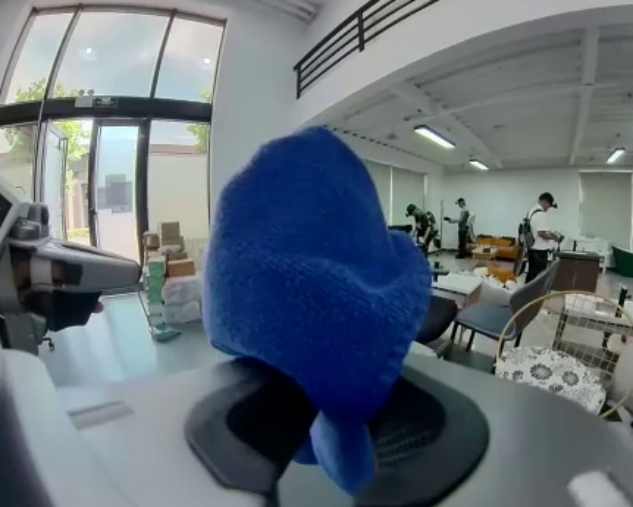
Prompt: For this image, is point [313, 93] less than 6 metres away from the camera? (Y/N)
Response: Y

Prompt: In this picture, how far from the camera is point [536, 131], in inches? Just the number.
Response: 93.8

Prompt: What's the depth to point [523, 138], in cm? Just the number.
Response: 281.7

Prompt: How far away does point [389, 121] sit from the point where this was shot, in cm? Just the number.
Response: 315.8

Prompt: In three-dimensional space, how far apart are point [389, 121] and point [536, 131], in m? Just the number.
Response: 2.673

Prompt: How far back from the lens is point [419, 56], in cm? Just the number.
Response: 129.3

